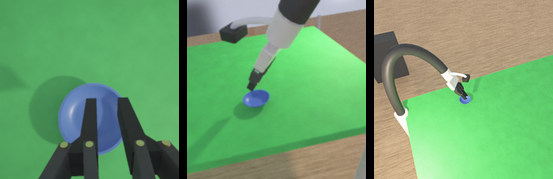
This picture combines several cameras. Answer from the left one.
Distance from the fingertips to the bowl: 53 mm.
